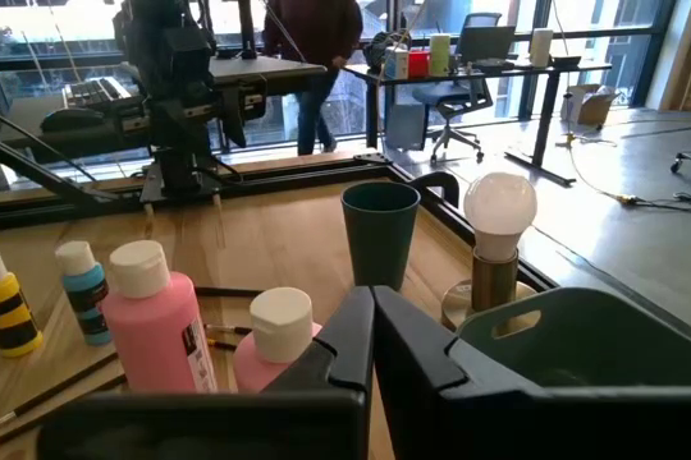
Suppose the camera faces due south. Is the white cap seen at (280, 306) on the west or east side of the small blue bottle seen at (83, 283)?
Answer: West.
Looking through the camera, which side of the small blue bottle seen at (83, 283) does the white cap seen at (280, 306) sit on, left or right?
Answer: Right.
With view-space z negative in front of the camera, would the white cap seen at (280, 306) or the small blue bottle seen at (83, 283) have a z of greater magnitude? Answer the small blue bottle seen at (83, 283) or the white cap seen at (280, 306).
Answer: The small blue bottle.
